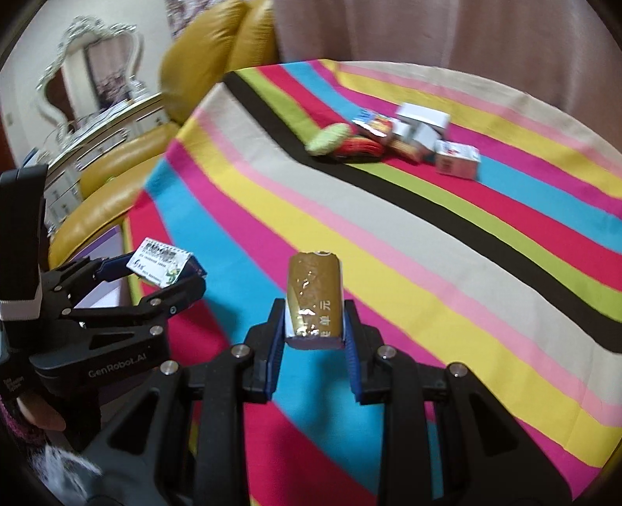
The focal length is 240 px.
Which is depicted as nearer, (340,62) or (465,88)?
(465,88)

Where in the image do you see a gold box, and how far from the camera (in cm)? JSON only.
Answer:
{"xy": [314, 299], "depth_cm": 10.9}

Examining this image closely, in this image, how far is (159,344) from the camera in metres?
0.091

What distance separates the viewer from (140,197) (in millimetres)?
350

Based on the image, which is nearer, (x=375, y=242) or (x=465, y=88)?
(x=375, y=242)

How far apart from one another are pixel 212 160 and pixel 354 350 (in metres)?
0.402

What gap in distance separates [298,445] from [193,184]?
39.5 centimetres

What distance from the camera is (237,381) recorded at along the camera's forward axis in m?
0.065

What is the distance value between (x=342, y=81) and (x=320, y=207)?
0.395 m

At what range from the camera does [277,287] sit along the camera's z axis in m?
0.216

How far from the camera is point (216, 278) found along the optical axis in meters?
0.230

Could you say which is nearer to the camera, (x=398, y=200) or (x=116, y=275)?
(x=116, y=275)

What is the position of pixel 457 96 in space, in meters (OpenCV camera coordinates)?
(0.270, -0.286, 0.314)

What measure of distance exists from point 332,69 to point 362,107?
14.3 centimetres

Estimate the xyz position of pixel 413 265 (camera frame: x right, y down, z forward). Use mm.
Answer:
(97, 12, 214)

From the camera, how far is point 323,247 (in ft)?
0.796

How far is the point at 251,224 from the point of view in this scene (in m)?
0.281

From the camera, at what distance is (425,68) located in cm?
33.5
